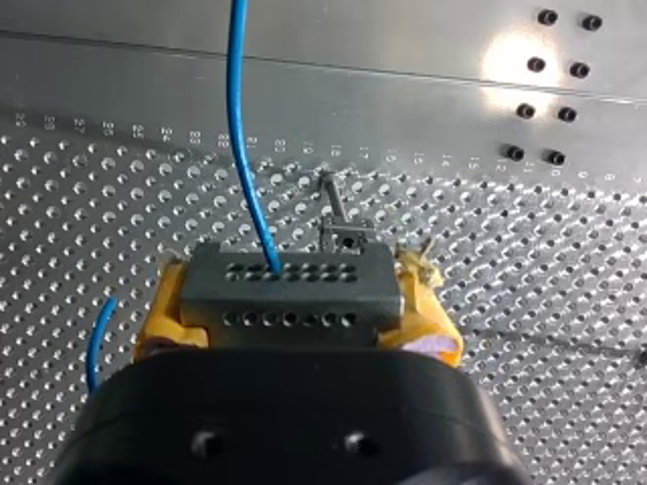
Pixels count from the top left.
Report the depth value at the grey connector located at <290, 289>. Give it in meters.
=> 0.121 m
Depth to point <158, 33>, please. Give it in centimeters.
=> 39.7 cm
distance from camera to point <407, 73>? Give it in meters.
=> 0.420 m
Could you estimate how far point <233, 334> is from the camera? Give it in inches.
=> 4.8 in
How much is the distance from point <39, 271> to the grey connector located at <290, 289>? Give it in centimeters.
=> 39.1 cm
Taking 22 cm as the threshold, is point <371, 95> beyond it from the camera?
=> yes
